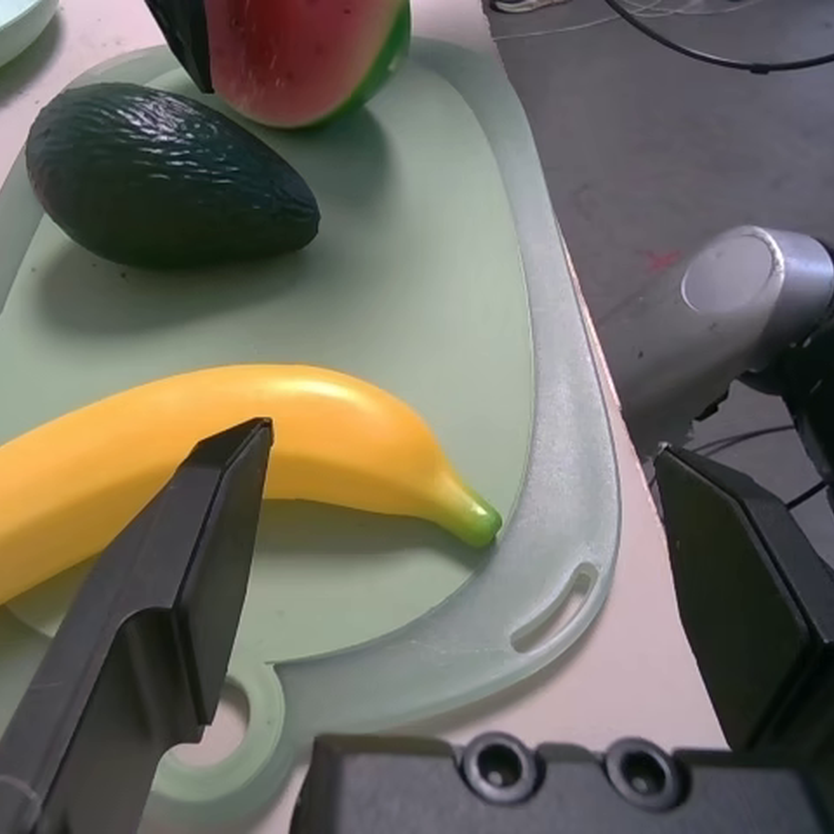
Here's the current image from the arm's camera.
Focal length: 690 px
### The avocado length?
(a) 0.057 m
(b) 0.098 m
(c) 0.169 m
b

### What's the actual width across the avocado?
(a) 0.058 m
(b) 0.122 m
a

